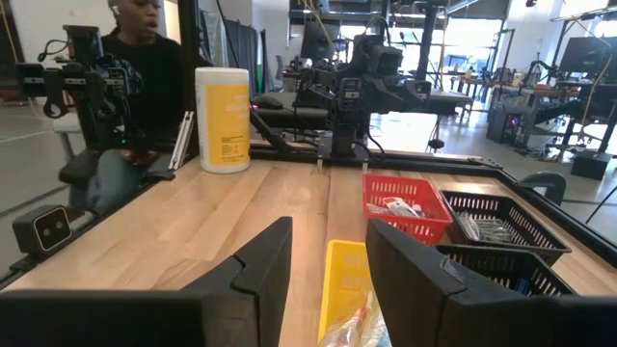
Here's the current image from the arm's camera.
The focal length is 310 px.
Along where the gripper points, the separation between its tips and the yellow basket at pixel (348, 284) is 18.0 cm.
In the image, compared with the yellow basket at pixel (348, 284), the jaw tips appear higher.
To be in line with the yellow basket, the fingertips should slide 3.5 cm right.
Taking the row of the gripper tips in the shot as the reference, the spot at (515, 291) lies below it.
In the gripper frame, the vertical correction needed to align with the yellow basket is 17.6 cm down.
